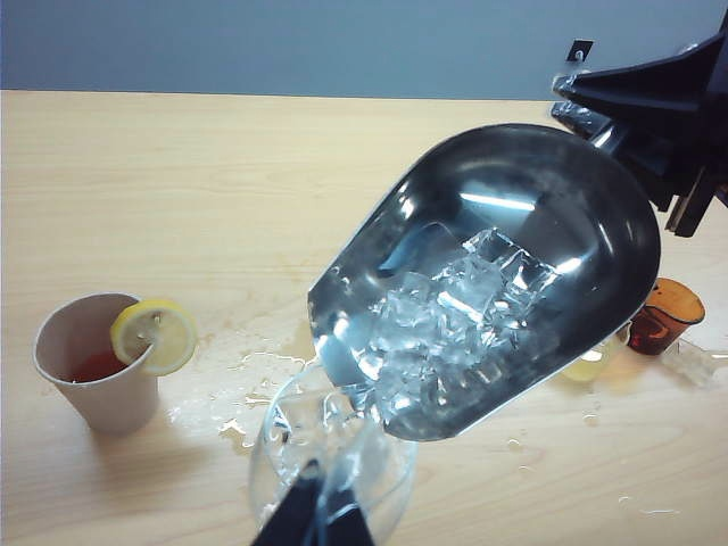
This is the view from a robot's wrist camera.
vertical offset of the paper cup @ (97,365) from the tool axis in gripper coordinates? Move 17.1 centimeters down.
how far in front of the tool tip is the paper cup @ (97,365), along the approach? I'd say 24.3 centimeters.
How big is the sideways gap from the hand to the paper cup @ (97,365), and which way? From here, 20.2 centimeters left.
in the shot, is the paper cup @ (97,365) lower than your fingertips No.
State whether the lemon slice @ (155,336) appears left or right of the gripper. I'd say left.
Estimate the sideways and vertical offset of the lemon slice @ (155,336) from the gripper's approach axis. Go 13.8 centimeters left and 12.3 centimeters down.
